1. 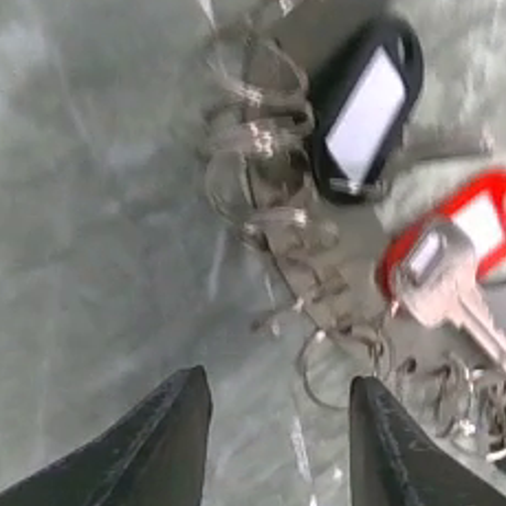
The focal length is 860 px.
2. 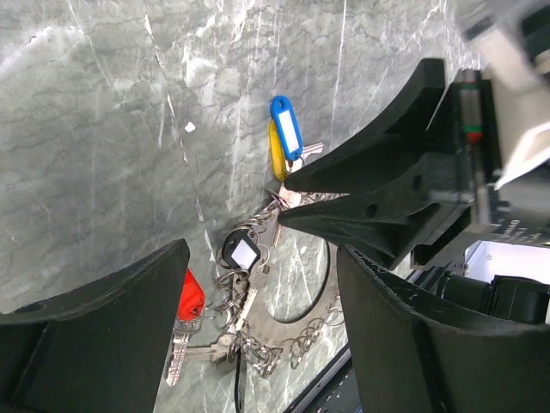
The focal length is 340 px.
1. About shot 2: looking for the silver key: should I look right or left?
Left.
